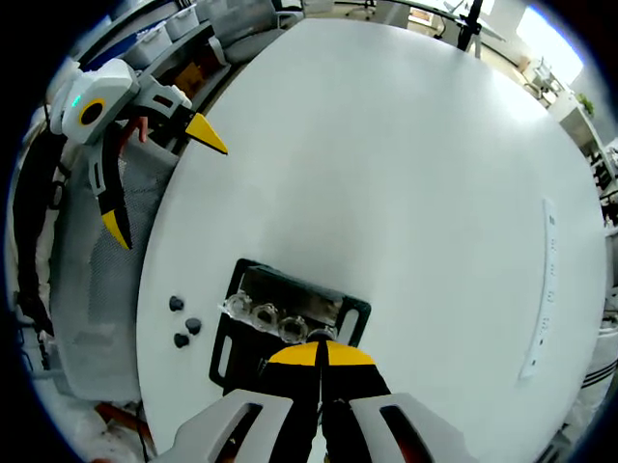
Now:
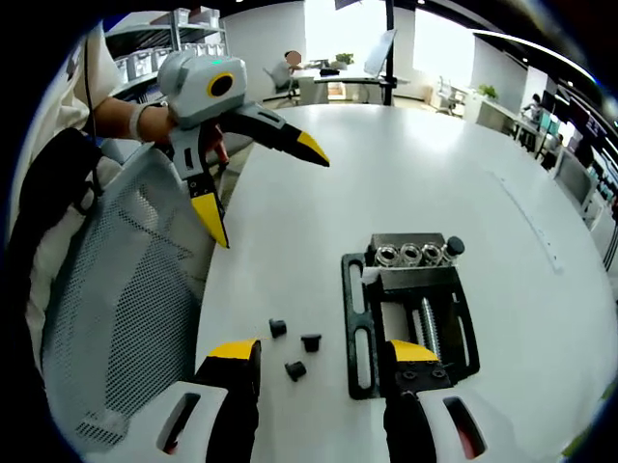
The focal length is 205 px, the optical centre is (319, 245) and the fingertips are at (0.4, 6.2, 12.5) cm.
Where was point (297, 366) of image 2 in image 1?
[182, 339]
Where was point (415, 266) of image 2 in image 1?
[267, 330]
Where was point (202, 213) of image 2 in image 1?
[107, 228]
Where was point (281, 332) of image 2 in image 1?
[178, 308]
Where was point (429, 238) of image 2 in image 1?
[313, 303]
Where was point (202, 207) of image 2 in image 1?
[108, 222]
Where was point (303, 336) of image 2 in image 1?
[190, 319]
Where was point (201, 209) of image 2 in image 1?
[108, 224]
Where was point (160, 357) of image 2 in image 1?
[122, 285]
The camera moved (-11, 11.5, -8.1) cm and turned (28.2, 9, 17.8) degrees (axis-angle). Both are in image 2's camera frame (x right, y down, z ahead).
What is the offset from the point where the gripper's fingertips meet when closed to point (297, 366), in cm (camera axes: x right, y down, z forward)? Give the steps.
Same point in image 1: (182, 339)
Lens distortion: too large to triangulate
Estimated depth ≈ 15.3 cm
Right of the camera ≈ -1.9 cm
Down from the camera ≈ 10.4 cm
Offset = (right, down, depth) − fingertips = (-1.9, 10.4, 15.3) − (0.4, 6.2, 12.5) = (-2.3, 4.2, 2.8) cm
Would the fingertips close on that exact spot? no
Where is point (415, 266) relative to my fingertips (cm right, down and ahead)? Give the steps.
Same point in image 1: (267, 330)
Lens distortion: small
With the camera's turn undone = (267, 330) rotated by (-28.2, -9, -17.8) degrees = (262, 536)
Disparity in y = 536 − 266 = 270 px
Pixels from centre = 536 − 245 = 291 px
Depth = (focal length × move down − pixels from centre × move ahead) ÷ disparity = (205 × 11.5 − 291 × (-8.1)) ÷ 270 = (2357.5 − (-2357.1)) ÷ 270 = 4714.6 ÷ 270 = 17.5 cm
Right of the camera ≈ 8.9 cm
Down from the camera ≈ 2.0 cm
Offset = (right, down, depth) − fingertips = (8.9, 2.0, 17.5) − (0.4, 6.2, 12.5) = (8.5, -4.2, 5.0) cm
Would the fingertips close on that exact spot? no
